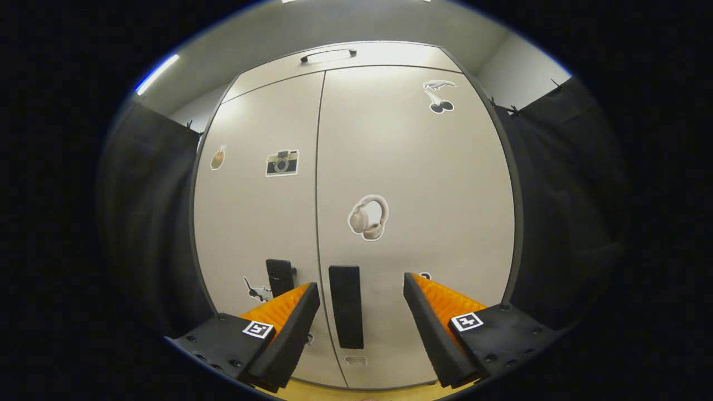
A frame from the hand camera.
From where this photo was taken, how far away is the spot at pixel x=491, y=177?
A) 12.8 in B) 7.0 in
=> B
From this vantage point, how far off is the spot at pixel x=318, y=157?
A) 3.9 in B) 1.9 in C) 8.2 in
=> C
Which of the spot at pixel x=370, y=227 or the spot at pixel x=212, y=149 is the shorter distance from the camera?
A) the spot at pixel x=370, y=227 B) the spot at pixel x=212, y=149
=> A
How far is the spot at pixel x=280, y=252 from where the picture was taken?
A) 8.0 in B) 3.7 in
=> A
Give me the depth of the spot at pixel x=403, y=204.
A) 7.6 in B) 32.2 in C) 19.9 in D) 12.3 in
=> A
